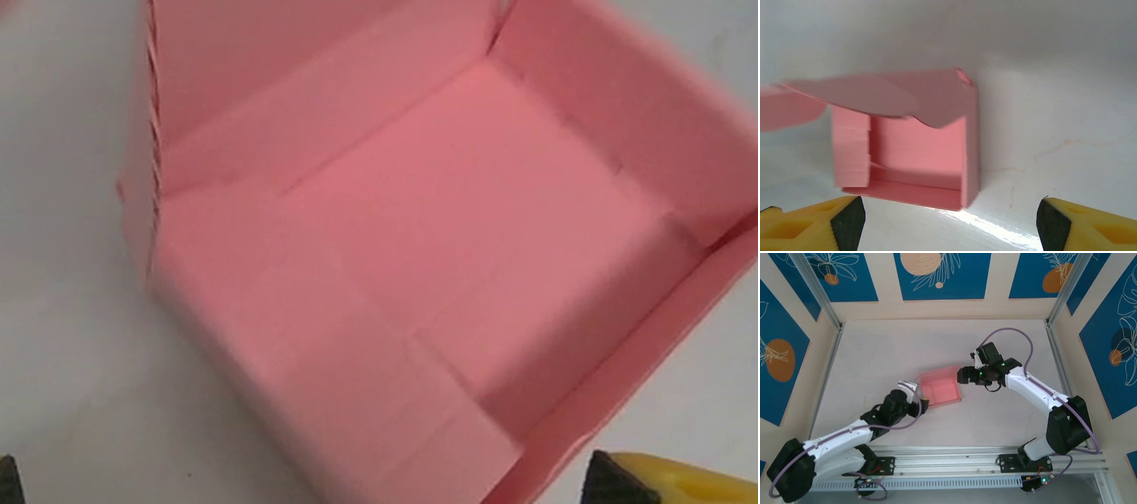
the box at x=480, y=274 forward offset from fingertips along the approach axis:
0.12 metres
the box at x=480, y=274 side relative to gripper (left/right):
right
